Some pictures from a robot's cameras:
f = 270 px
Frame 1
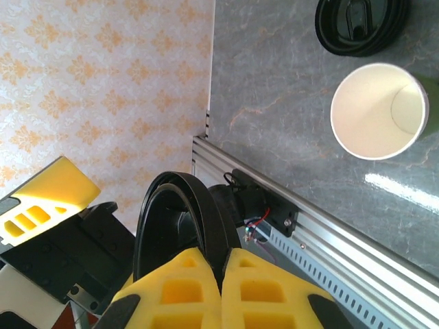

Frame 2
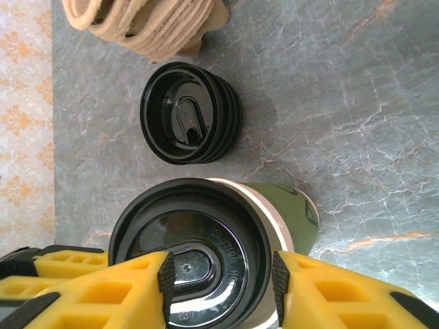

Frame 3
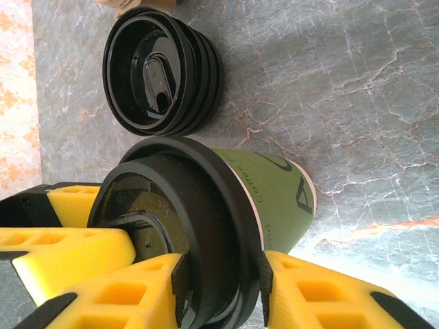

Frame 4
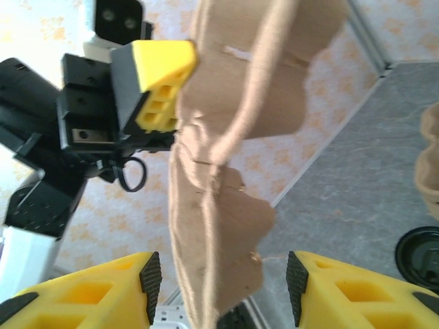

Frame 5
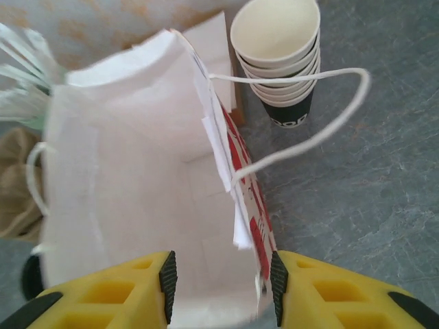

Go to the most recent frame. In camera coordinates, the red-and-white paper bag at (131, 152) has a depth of 31 cm.
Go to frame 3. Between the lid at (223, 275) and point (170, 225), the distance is 3 cm.
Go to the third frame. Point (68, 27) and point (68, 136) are 16 cm apart.
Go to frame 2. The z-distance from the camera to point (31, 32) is 55 cm.
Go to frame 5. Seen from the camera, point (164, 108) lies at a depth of 30 cm.
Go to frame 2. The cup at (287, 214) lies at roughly 16 cm from the camera.
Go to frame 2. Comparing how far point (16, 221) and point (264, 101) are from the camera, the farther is point (16, 221).
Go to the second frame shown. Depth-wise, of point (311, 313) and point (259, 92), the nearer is point (311, 313).
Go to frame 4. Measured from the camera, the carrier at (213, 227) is 12 cm away.
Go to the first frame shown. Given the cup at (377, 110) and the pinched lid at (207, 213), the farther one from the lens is the cup.
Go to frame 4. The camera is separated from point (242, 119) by 10 cm.
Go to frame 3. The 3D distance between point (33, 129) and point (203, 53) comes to 52 cm.
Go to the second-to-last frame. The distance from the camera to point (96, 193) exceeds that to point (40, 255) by 37 cm.
